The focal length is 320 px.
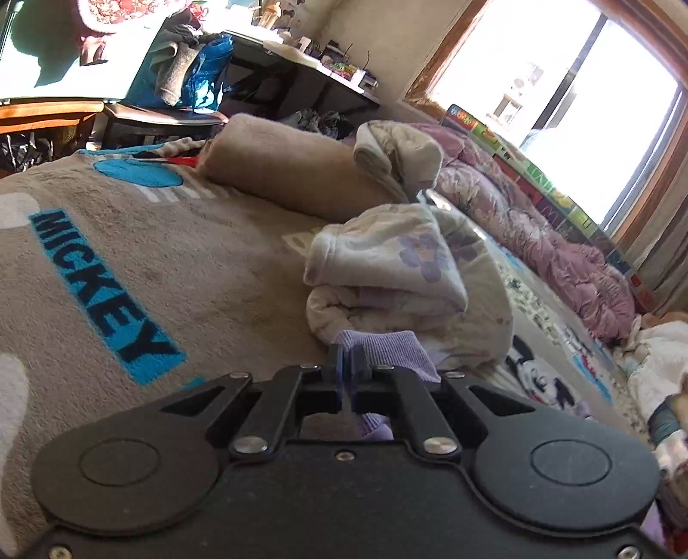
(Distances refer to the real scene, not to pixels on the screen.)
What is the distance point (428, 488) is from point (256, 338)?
169 mm

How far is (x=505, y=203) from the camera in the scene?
1.325 meters

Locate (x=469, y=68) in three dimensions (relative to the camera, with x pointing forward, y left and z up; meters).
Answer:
(1.437, -0.702, 1.184)

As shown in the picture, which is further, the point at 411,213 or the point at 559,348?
the point at 559,348

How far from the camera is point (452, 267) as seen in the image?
28.1 cm

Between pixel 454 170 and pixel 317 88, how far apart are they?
1025 mm

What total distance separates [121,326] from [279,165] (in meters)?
0.264

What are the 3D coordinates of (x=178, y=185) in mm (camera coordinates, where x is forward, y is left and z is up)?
(288, 172, 94)

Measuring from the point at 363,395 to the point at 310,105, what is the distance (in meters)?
1.975

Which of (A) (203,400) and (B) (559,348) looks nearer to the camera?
(A) (203,400)

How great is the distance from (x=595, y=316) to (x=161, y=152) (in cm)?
161.9

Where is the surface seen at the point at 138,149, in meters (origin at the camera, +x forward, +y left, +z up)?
(0.332, 0.272, 0.167)

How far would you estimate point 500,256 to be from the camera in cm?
98.1

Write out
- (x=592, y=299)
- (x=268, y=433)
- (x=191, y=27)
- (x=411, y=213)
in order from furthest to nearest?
(x=592, y=299)
(x=191, y=27)
(x=411, y=213)
(x=268, y=433)

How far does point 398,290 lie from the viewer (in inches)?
10.04

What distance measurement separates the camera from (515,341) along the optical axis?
46.3cm

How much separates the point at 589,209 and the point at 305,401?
2.001 metres

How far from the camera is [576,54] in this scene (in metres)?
1.154

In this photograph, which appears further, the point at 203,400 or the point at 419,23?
the point at 419,23

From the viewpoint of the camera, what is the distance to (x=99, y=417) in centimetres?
10.3

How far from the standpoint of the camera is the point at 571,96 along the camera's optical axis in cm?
127.6

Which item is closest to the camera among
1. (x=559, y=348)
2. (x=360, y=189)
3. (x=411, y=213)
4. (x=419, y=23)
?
(x=411, y=213)

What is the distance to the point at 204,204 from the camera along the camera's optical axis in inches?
11.29
